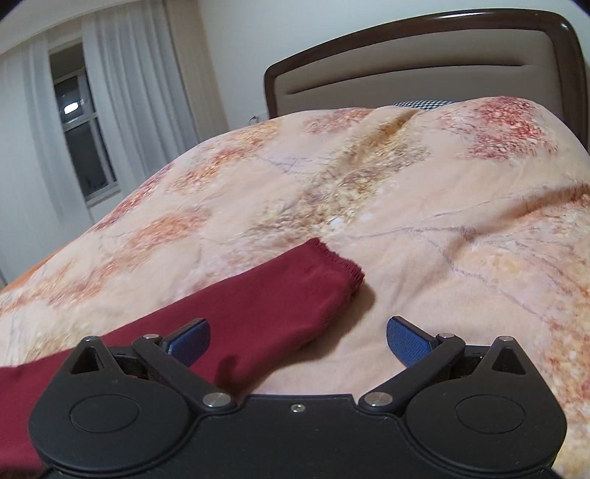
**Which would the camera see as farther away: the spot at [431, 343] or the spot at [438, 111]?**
The spot at [438, 111].

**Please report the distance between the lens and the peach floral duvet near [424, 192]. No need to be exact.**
187 mm.

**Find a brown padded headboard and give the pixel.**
[424, 70]

